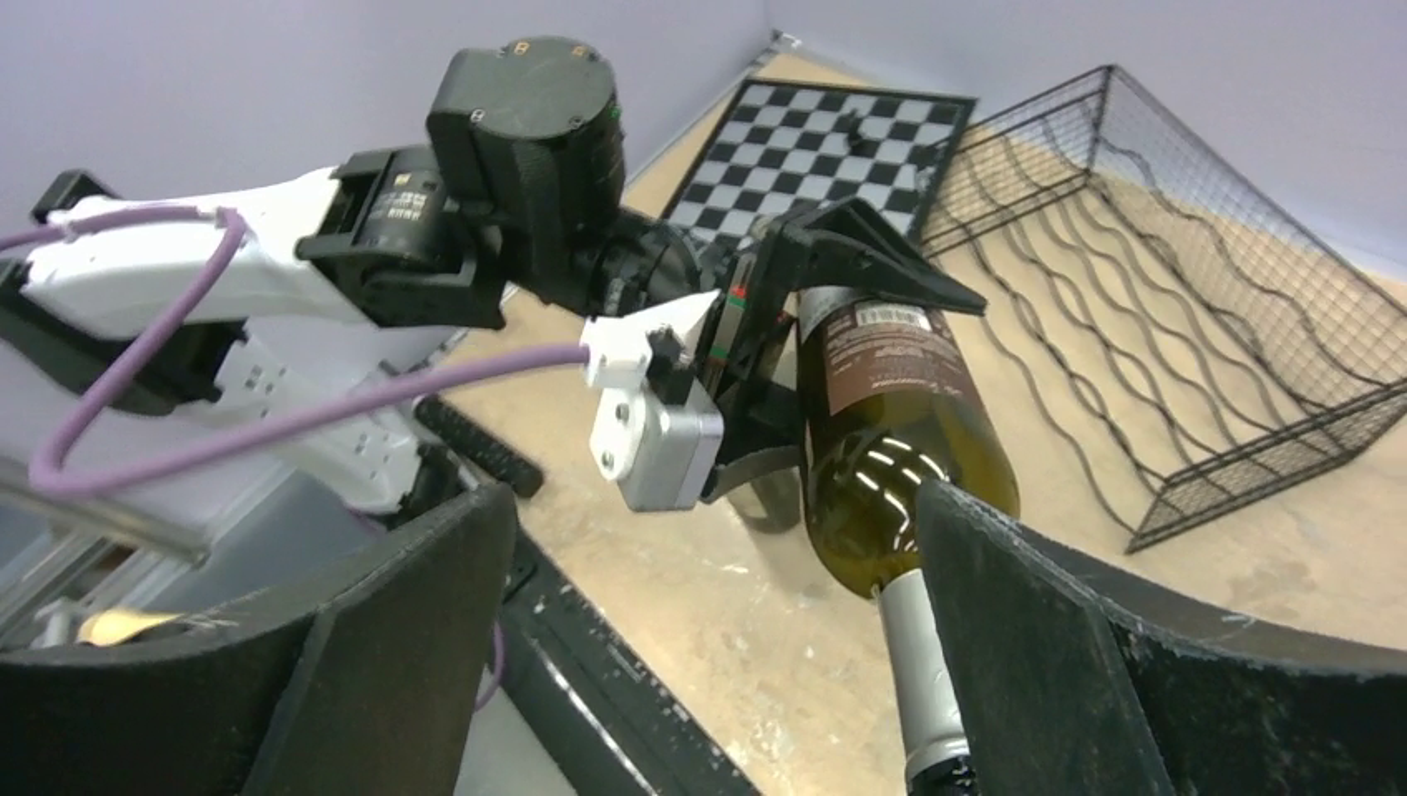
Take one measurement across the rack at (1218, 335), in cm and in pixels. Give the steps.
True span ≈ 30.8 cm
Opposite edges: (1026, 386), (1281, 210)
Span in the image = √((1281 − 1026)² + (386 − 210)²) = 310 px
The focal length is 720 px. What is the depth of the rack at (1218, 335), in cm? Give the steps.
Distance from the camera = focal length × true span ÷ span in the image = 720 × 30.8 ÷ 310 = 71.5 cm
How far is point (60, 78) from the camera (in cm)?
58.1
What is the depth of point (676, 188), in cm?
91.7
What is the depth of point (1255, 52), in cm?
61.8
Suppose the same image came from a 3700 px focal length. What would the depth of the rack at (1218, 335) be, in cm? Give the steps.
Distance from the camera = focal length × true span ÷ span in the image = 3700 × 30.8 ÷ 310 = 367.6 cm
